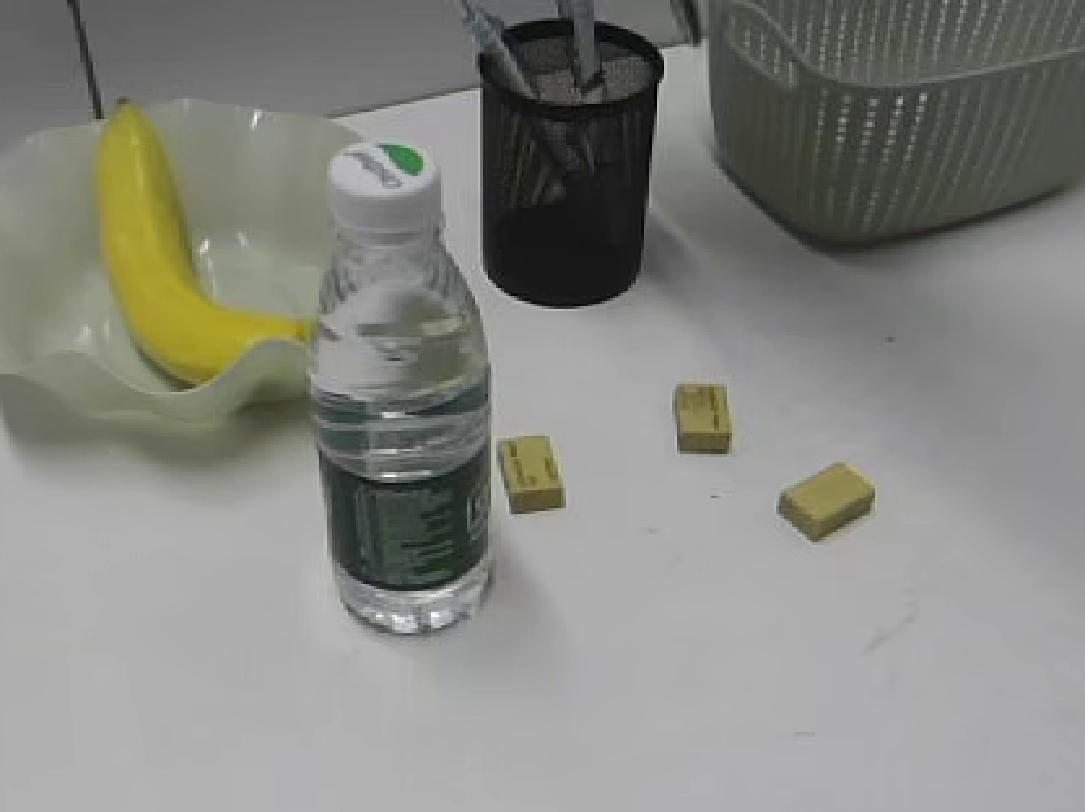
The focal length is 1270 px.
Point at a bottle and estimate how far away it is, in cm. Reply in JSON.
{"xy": [401, 361], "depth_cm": 36.7}
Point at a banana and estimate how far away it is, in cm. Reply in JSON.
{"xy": [193, 335], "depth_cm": 52.2}
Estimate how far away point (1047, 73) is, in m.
0.583
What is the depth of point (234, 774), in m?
0.415
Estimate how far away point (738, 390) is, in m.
0.556
